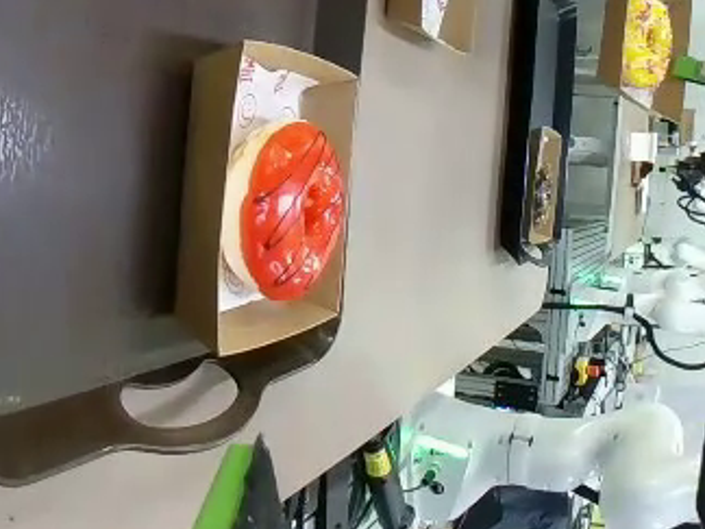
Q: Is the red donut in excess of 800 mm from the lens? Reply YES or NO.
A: NO
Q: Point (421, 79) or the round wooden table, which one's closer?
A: can't see any round wooden table
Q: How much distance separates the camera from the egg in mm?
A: no egg in view
